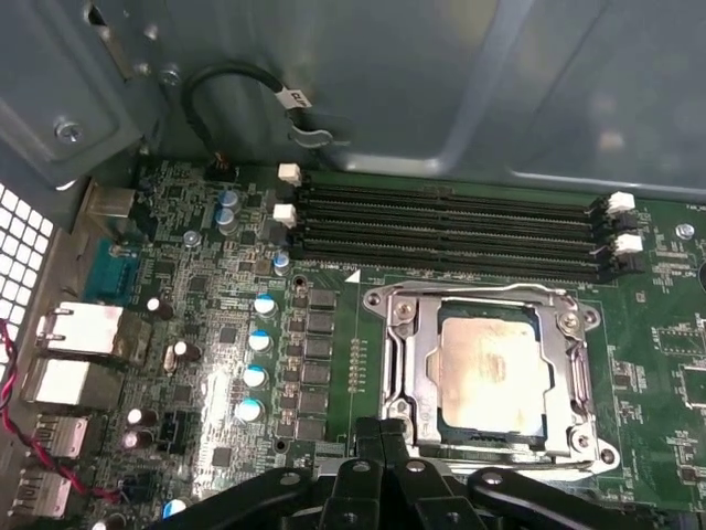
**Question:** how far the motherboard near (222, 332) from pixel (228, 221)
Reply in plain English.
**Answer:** Around 4.7 cm.

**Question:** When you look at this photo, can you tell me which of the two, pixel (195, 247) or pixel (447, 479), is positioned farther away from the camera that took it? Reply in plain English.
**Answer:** Pixel (195, 247) is deeper.

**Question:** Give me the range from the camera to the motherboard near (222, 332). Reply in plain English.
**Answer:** Around 17.9 cm.

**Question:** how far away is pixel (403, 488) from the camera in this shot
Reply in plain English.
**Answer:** It's 10.2 cm away.

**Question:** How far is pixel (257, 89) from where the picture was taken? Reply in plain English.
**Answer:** Maybe 16.6 cm.

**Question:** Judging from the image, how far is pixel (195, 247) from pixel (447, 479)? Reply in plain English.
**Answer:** 14.0 cm or so.

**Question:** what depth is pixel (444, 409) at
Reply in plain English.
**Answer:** It's about 16.6 cm away.

